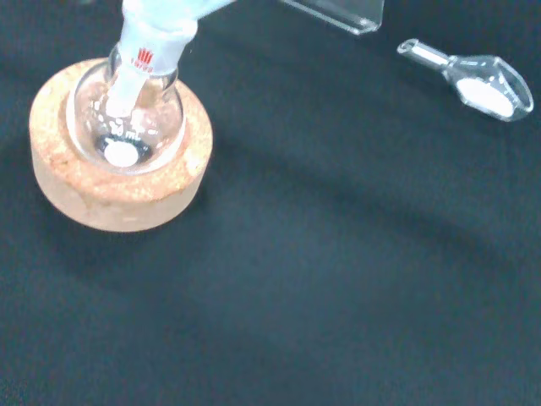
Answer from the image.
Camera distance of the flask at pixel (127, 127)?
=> 21.4 centimetres
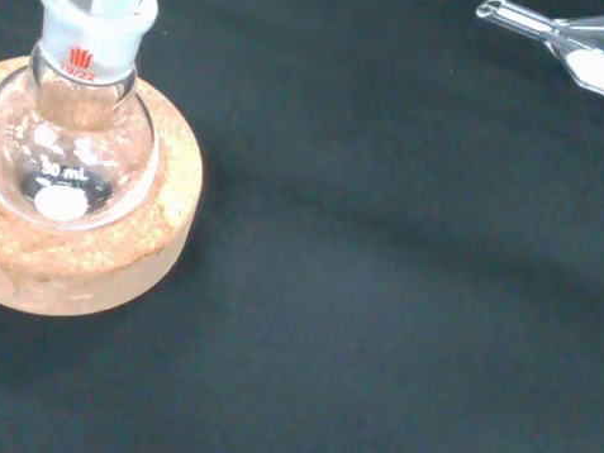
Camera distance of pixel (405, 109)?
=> 32.9 centimetres
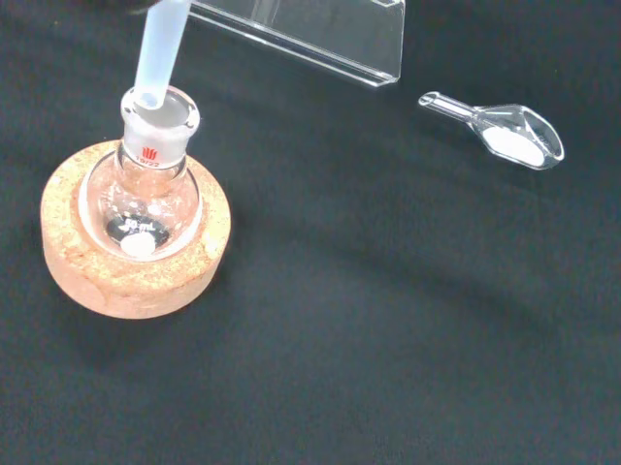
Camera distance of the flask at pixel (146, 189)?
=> 23.3 centimetres
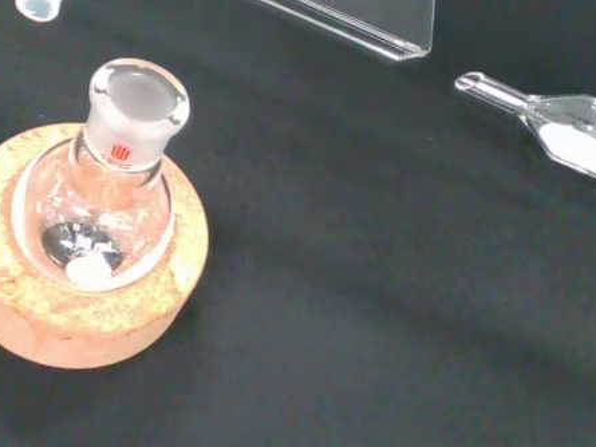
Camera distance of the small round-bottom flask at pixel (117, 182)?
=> 23.0 centimetres
